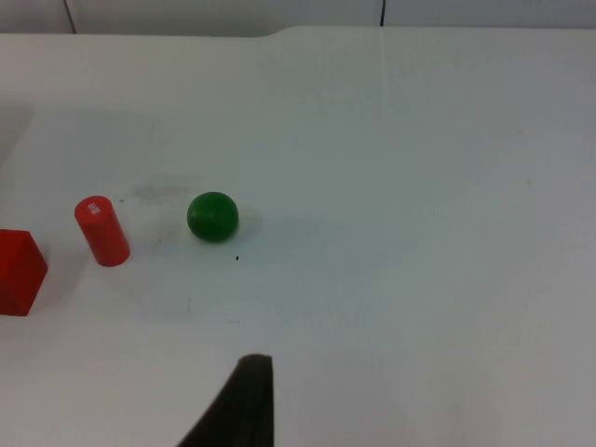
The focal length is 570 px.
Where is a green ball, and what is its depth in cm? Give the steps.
Pixel: (211, 215)
Opposite edges: (186, 217), (238, 217)
Span in pixels = 238 - 186 = 52 px
Physical span ≈ 4.4 cm
Depth = focal length * physical span / span in pixels = 570 * 4.4 / 52 = 48.2 cm
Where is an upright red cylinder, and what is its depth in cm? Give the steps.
Pixel: (101, 231)
Opposite edges: (86, 239), (118, 223)
Span in pixels = sqrt((118 - 86)^2 + (239 - 223)^2) = 36 px
Physical span ≈ 2.7 cm
Depth = focal length * physical span / span in pixels = 570 * 2.7 / 36 = 42.8 cm
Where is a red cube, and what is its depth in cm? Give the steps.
Pixel: (18, 271)
Opposite edges: (24, 231), (24, 316)
Span in pixels = 316 - 231 = 85 px
Physical span ≈ 6.7 cm
Depth = focal length * physical span / span in pixels = 570 * 6.7 / 85 = 44.9 cm
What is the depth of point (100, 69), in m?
0.673
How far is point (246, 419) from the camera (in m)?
0.086
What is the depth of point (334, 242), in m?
0.501
